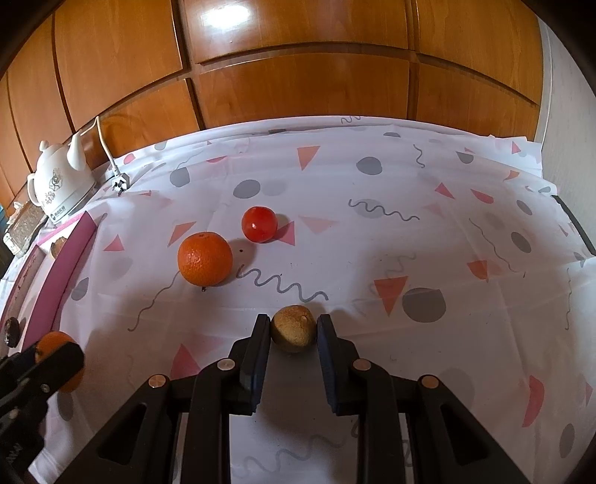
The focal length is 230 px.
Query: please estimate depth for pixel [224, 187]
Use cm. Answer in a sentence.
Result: The camera sees pixel [224, 187] at a depth of 24.1 centimetres.
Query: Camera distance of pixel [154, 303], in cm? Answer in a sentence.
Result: Pixel [154, 303] is at a depth of 14.6 centimetres.
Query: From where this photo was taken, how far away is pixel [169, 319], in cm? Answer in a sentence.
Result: Pixel [169, 319] lies at roughly 13.6 centimetres from the camera.
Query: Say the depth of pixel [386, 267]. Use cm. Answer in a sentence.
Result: Looking through the camera, pixel [386, 267] is about 15.1 centimetres away.
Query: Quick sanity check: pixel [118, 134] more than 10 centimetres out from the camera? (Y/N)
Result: Y
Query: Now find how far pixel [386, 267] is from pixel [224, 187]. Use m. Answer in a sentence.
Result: From pixel [224, 187] to pixel [386, 267] it is 0.189 metres.
